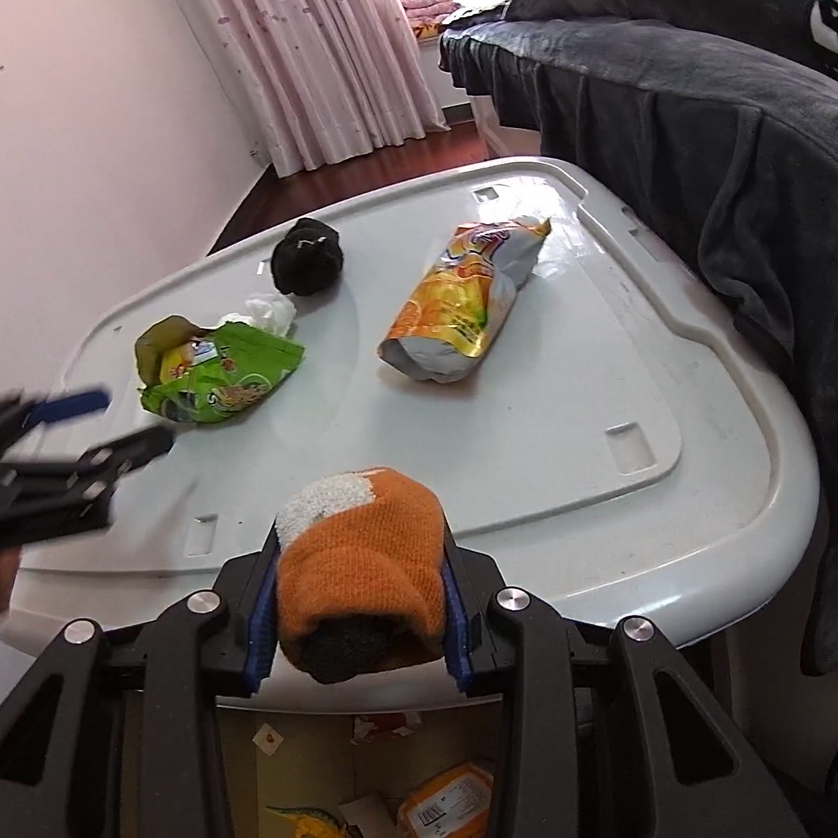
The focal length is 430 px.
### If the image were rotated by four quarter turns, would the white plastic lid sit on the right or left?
right

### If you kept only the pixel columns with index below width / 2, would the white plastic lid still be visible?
no

